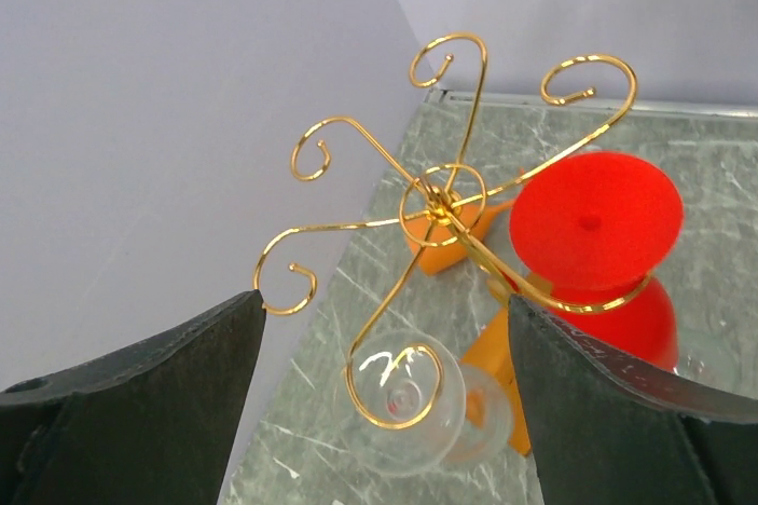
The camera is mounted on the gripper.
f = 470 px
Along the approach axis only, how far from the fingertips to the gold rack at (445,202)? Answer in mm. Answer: 119 mm
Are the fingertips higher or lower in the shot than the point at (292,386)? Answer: higher
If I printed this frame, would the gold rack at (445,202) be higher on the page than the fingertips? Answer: yes
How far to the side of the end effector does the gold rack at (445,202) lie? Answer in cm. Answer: right 3.1 cm
